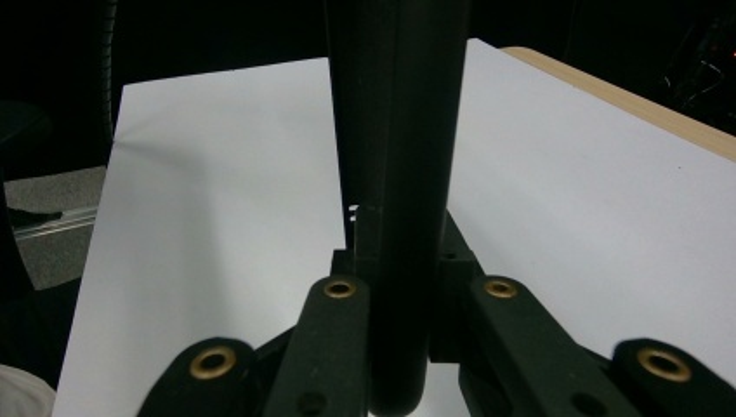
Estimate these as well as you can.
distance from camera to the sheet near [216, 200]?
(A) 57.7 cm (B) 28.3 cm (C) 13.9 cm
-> (B) 28.3 cm
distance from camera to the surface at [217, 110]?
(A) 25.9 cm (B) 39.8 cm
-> (B) 39.8 cm
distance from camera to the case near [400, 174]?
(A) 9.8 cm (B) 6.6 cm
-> (B) 6.6 cm
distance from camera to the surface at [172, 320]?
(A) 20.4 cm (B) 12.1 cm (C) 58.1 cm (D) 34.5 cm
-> (A) 20.4 cm
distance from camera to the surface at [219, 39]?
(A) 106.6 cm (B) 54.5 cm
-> (A) 106.6 cm
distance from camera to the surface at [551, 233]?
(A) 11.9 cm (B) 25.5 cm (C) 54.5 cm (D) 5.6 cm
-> (B) 25.5 cm
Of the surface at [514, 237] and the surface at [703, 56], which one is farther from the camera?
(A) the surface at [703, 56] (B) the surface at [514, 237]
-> (A) the surface at [703, 56]
